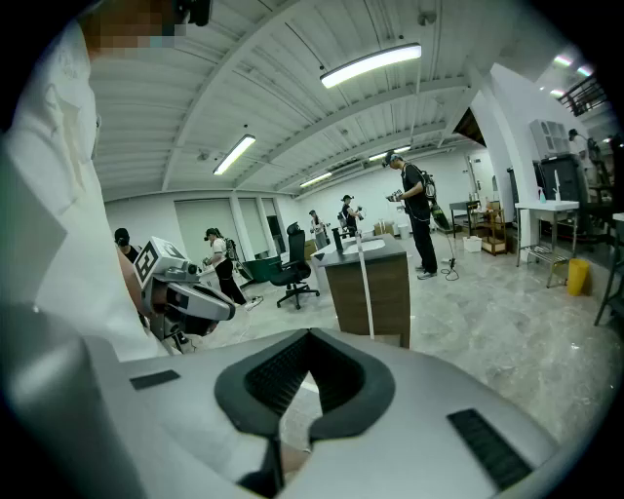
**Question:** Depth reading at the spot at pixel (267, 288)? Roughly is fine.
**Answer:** Approx. 10 feet

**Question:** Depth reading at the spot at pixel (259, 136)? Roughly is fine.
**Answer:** Approx. 7 feet

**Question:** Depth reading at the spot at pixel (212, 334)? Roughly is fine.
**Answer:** Approx. 5 feet

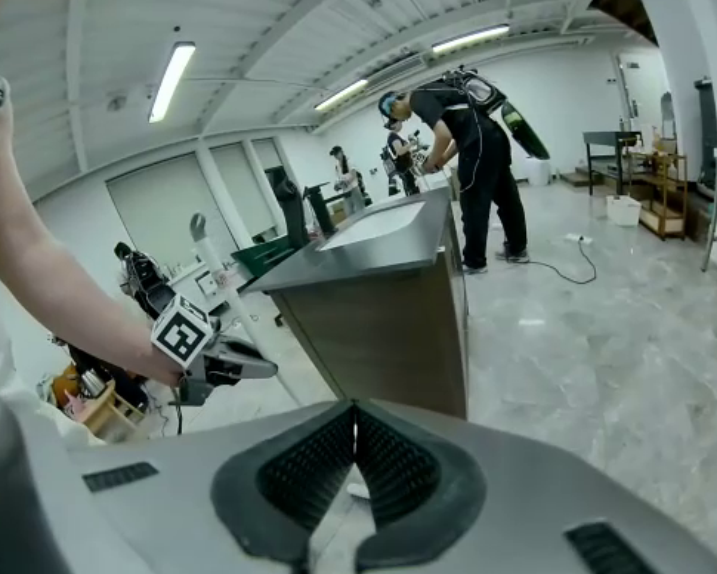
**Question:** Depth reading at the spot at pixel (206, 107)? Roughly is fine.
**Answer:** Approx. 8 feet

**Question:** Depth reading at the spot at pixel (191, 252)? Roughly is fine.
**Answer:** Approx. 10 feet

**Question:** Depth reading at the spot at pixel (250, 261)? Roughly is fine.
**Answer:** Approx. 11 feet

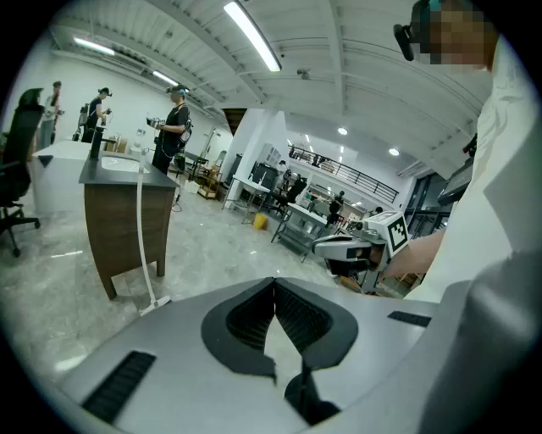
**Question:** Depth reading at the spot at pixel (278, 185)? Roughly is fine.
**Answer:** Approx. 12 feet

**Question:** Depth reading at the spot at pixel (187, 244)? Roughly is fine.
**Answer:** Approx. 4 feet

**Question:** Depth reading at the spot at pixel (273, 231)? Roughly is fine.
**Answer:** Approx. 9 feet

